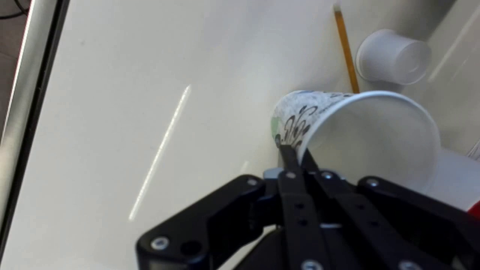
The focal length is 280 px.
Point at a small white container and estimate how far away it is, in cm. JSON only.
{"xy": [393, 56], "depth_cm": 22.3}
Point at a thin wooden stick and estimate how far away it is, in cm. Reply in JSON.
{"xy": [347, 52], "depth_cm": 26.2}
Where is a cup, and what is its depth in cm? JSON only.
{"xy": [305, 119], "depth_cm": 17.3}
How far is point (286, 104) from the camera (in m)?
0.23
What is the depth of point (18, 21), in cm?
94.8
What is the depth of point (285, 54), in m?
0.26
